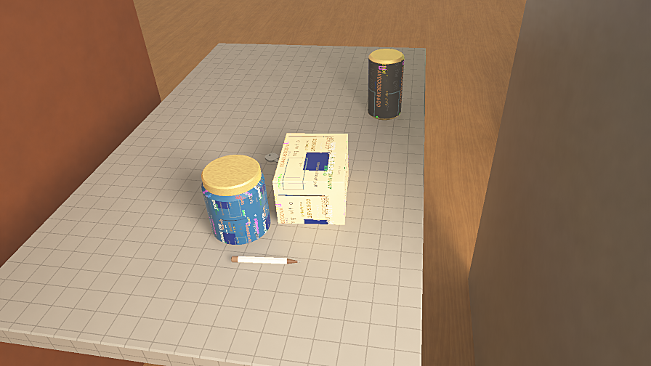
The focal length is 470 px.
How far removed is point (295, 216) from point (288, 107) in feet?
1.208

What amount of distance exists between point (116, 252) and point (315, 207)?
0.284 meters

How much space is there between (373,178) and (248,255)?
0.248 meters

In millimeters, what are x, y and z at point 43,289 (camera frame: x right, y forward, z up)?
(-363, 601, -137)

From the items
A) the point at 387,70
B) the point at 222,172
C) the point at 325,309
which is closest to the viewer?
the point at 325,309

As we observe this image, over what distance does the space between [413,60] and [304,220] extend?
63.6cm

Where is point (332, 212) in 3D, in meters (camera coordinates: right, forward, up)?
(0.010, 0.662, -0.042)

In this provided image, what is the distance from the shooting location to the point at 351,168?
0.789 metres

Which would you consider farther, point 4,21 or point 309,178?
point 4,21

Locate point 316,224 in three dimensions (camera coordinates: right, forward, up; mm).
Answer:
(-13, 678, -60)

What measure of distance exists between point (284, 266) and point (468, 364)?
1.045 metres

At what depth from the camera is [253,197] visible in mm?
611

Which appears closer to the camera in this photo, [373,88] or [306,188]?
[306,188]

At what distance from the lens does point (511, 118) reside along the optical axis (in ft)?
3.860

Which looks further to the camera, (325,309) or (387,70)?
(387,70)

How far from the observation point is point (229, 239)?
0.639 m

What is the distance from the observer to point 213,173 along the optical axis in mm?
615

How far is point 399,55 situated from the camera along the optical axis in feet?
2.813

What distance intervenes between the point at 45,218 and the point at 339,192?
2.427 feet

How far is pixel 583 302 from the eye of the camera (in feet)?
2.106

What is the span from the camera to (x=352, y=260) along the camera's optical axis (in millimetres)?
619

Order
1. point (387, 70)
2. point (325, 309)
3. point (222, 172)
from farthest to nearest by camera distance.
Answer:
point (387, 70) > point (222, 172) > point (325, 309)

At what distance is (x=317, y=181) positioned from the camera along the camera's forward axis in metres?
0.633
